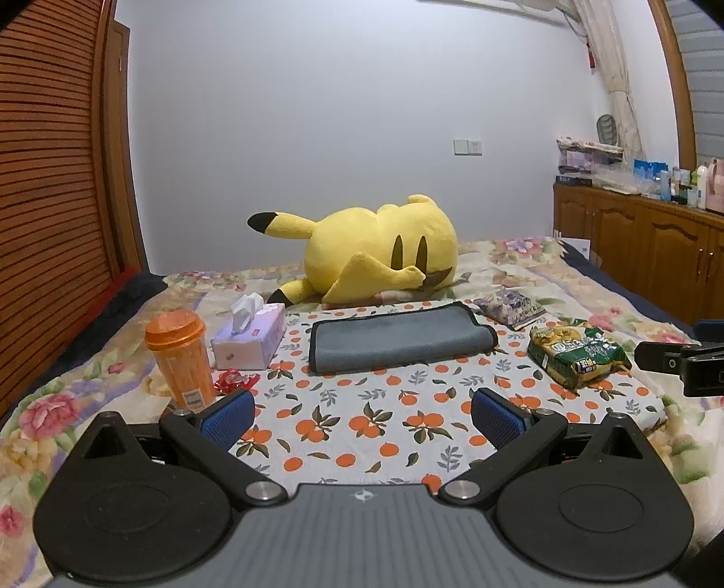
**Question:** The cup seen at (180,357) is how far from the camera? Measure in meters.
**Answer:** I'd say 0.356 m.

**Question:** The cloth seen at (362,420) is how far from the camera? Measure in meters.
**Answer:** I'd say 0.395 m.

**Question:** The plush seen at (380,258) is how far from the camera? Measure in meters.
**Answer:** I'd say 0.784 m.

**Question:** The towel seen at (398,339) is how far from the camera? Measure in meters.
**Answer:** I'd say 0.553 m.

